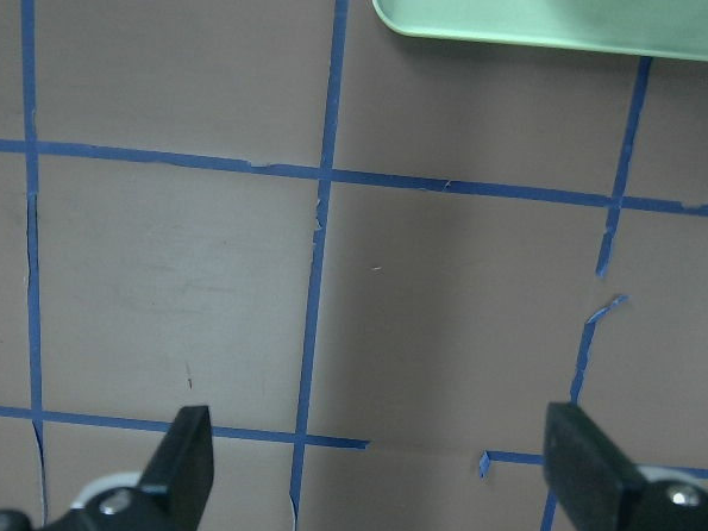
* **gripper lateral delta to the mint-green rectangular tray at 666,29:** Right by 23 cm
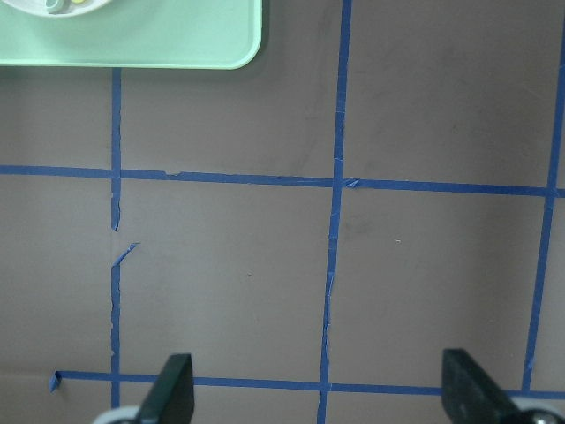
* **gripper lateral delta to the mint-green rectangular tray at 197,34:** Left by 11 cm
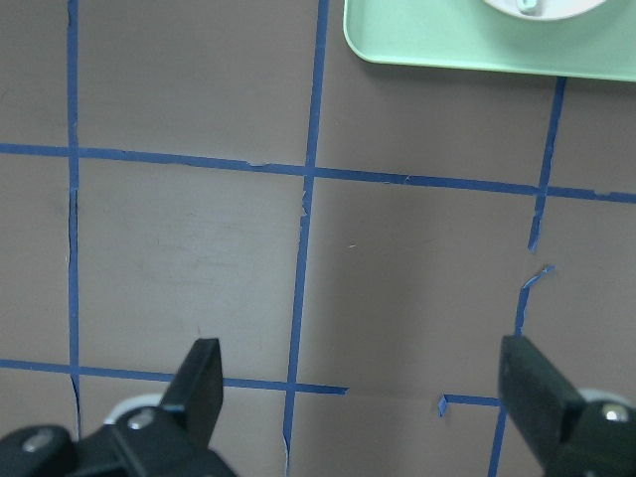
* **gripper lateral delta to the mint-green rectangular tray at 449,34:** Right by 10 cm
